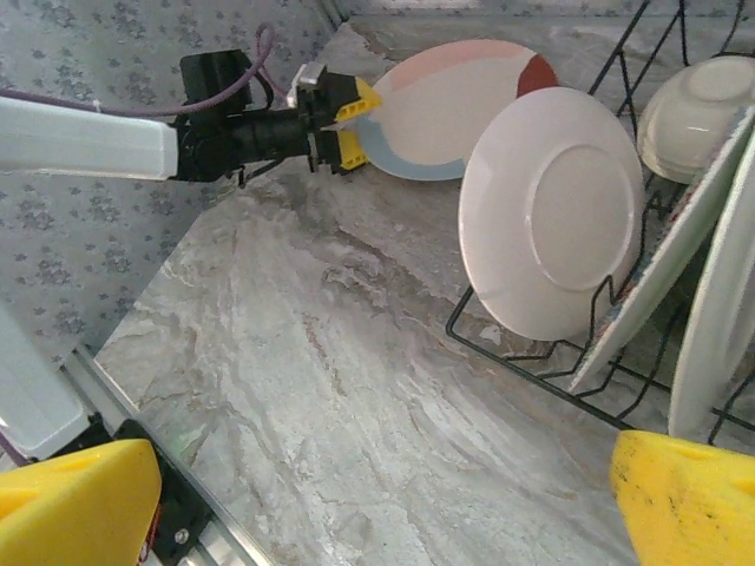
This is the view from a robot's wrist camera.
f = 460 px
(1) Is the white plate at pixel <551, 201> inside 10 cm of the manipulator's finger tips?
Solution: No
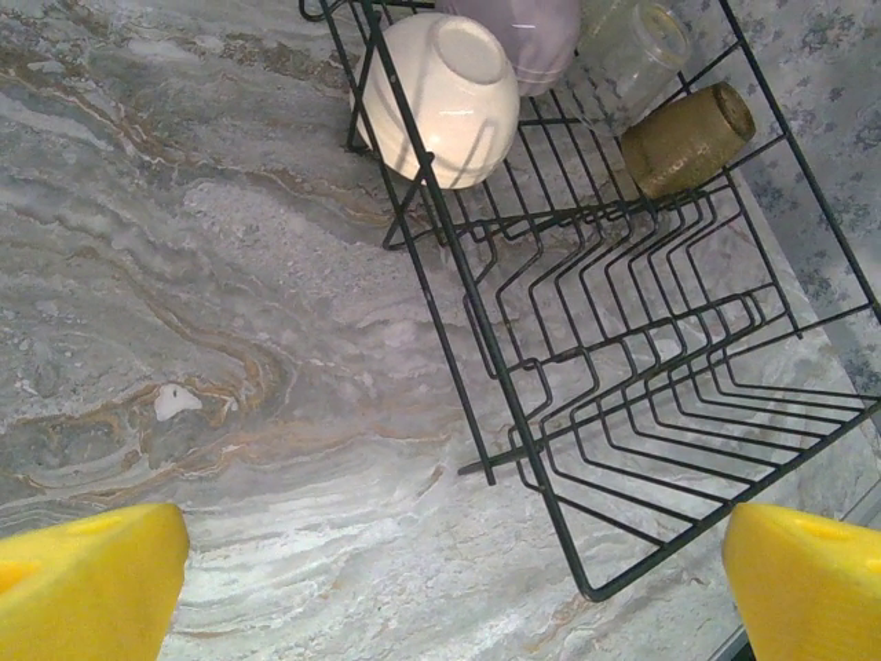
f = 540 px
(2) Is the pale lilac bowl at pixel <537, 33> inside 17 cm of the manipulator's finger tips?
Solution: No
